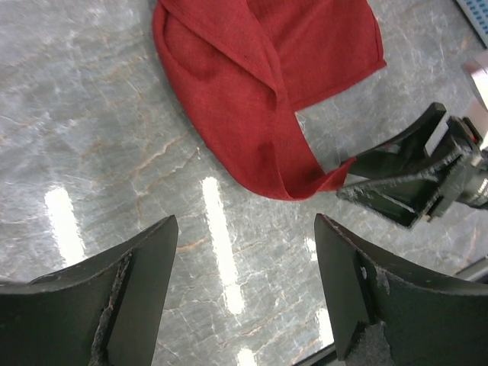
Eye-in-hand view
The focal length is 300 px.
Give me the fingertip distance to the red cloth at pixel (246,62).
190 mm from the fingertips.
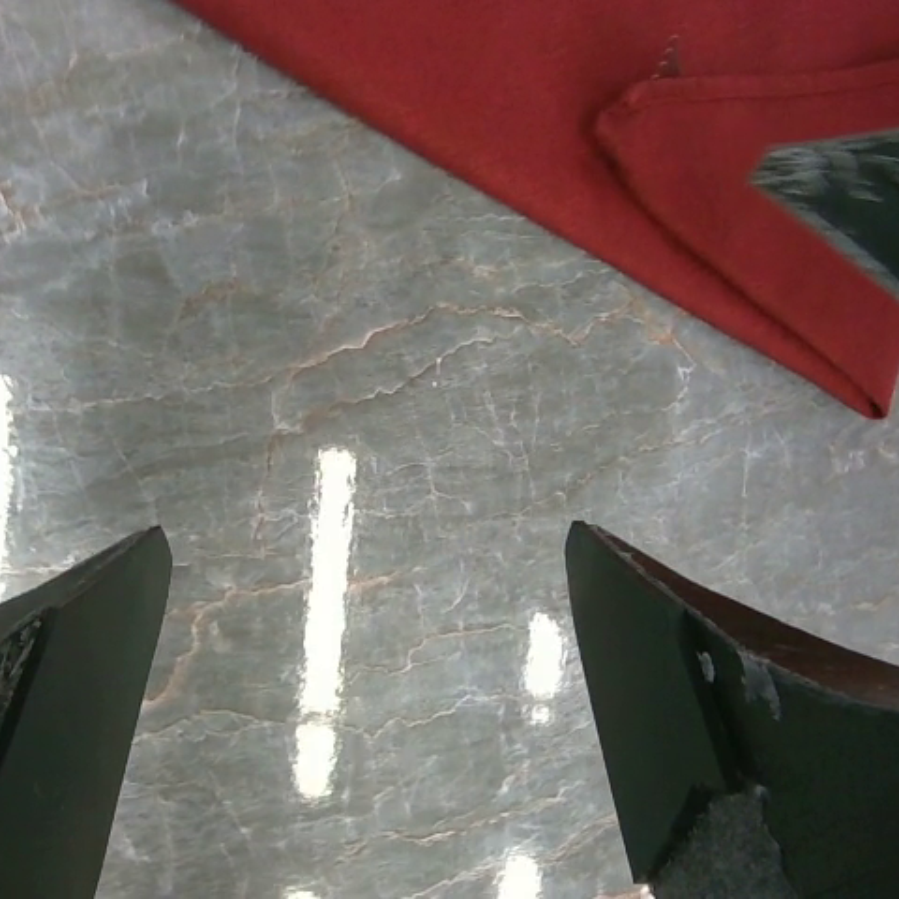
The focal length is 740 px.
Give me the fingertip distance to the red cloth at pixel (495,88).
219 mm from the fingertips.
